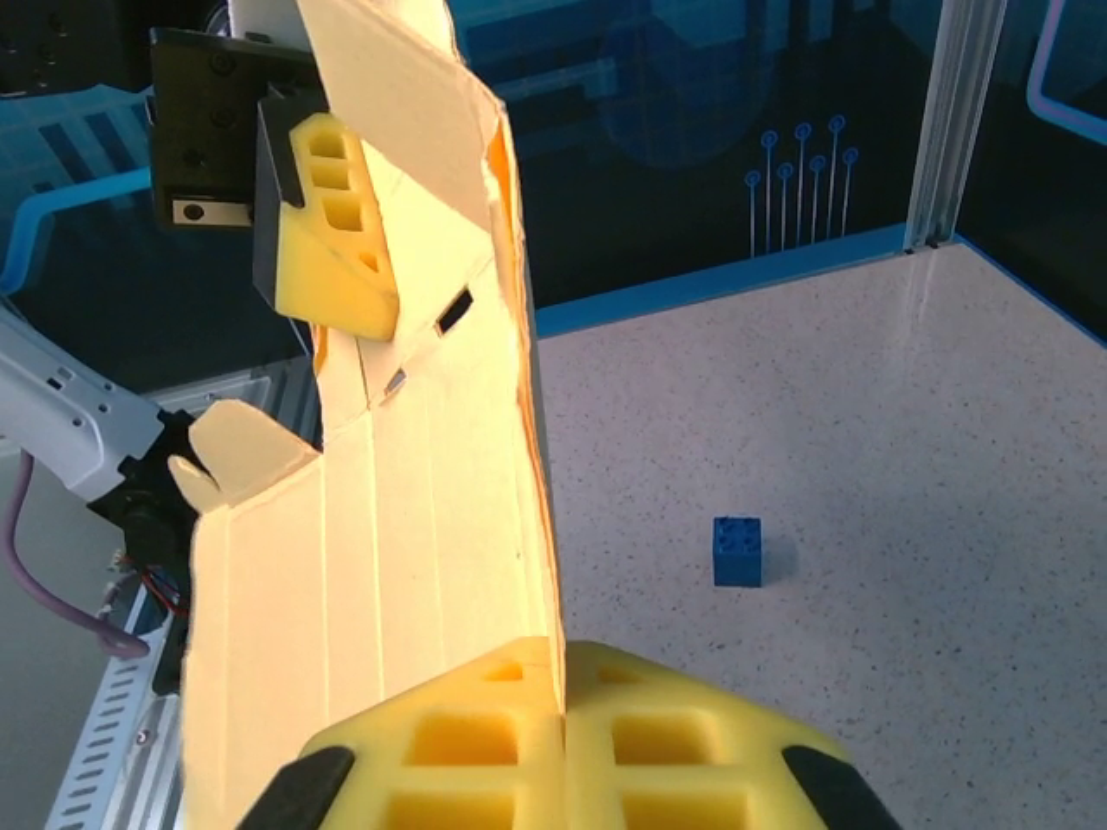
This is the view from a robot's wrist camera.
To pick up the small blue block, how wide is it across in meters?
0.032
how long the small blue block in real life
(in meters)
0.050
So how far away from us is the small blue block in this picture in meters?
0.451
